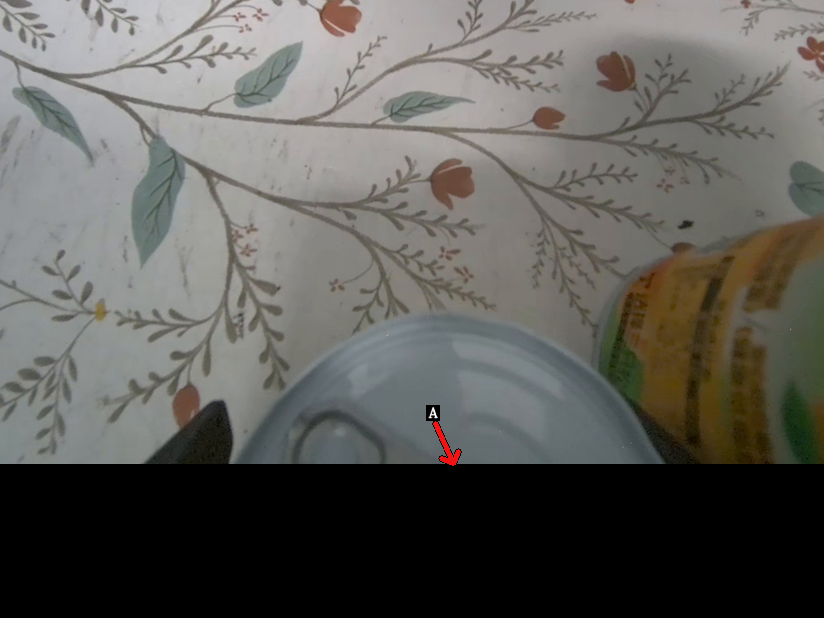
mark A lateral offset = 0.6 centimeters to the right
